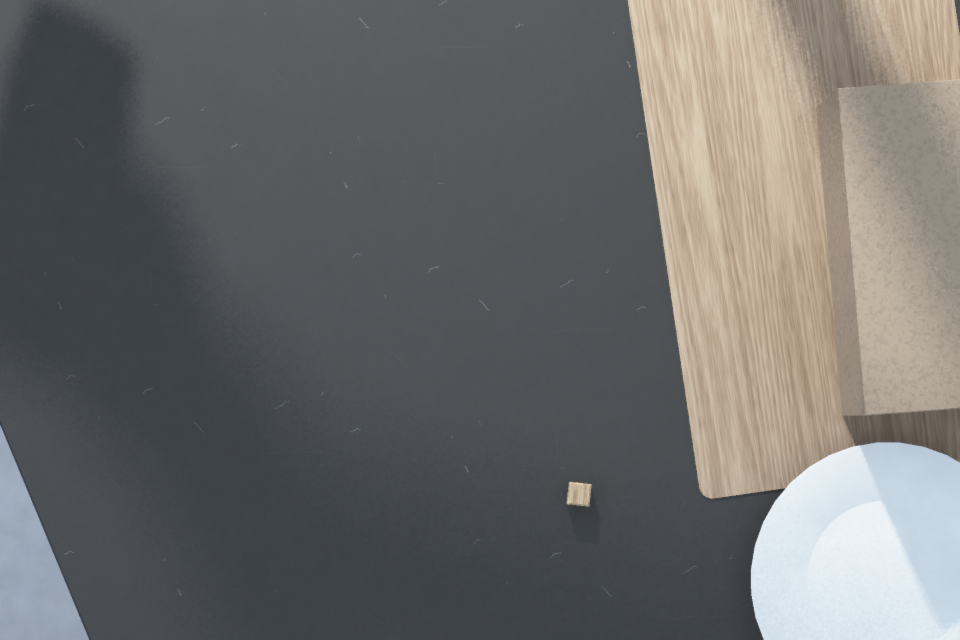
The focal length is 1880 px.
<question>how far apart the block near column 579, row 494 and the spot at pixel column 837, row 211
Measure in m. No need to be exact. Return JSON.</question>
<answer>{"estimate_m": 0.3}</answer>
<question>Looking at this photo, what's the depth of the block near column 579, row 494, in m? No need to be exact. Return JSON.</question>
<answer>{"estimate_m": 1.5}</answer>
<question>Estimate the distance between the camera and the spot at pixel column 648, row 171. Measure in m. No need to be exact. Return JSON.</question>
<answer>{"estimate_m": 1.5}</answer>
<question>If you measured straight from the spot at pixel column 648, row 171 to the spot at pixel column 953, row 532 with a ruler, what would you get, in m? No need to be exact. Return JSON.</question>
<answer>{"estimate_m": 0.4}</answer>
<question>Any idea how far the spot at pixel column 56, row 269 is from the spot at pixel column 926, row 170, in m? No need to be exact. Return JSON.</question>
<answer>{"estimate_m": 0.7}</answer>
